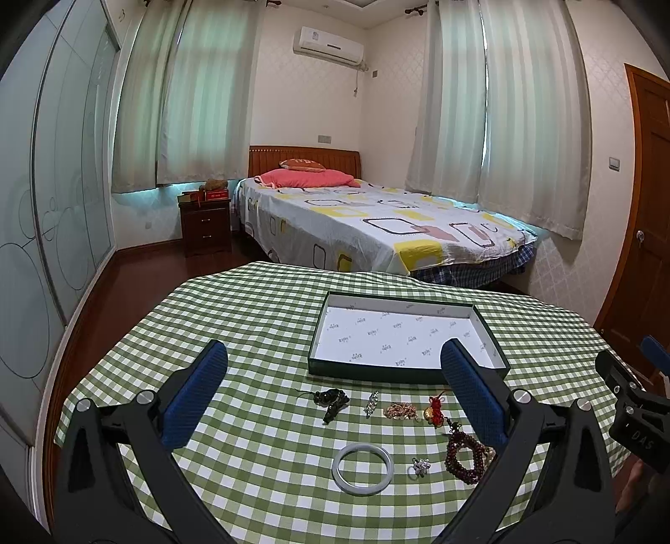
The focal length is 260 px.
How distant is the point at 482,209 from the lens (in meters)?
1.768

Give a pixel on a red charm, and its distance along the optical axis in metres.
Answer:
[436,410], 0.296 metres

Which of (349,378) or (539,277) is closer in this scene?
(349,378)

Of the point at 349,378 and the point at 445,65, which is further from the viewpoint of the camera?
the point at 445,65

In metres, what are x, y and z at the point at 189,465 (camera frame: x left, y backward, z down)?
(0.167, -0.196, 0.225)

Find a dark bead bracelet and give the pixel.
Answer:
[463,457]

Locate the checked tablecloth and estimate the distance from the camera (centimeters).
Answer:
(251, 318), 49.2 centimeters

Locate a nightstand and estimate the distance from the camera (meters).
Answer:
[206,224], 2.010 meters

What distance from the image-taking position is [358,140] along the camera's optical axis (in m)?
2.945

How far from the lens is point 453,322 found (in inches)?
20.09

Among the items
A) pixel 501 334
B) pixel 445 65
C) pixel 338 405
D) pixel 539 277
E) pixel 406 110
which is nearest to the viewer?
pixel 338 405

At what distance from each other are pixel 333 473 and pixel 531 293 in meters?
1.981

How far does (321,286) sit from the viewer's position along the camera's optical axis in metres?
0.635

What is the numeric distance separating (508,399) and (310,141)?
3014 millimetres

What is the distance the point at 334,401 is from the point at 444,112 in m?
2.294

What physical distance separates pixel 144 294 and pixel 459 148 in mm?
2626

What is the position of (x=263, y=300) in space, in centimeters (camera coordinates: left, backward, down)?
(15.9, -55.7, 6.7)

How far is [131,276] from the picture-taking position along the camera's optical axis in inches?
62.75

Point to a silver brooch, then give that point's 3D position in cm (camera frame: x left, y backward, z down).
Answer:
[370,402], at (-4.9, -31.8, 18.1)

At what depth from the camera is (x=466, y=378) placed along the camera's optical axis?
0.084m

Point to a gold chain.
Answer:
(399, 410)

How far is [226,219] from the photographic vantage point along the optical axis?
2098mm

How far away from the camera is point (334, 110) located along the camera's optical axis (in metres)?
2.635
